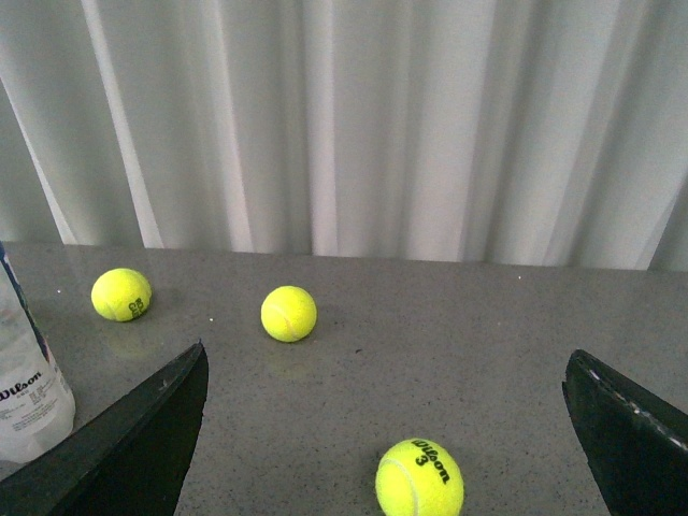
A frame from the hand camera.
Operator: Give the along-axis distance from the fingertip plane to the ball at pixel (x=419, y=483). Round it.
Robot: approx. 11 cm
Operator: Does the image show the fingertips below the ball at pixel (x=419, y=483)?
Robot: no
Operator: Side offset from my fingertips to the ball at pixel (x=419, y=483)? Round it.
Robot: 5 cm right
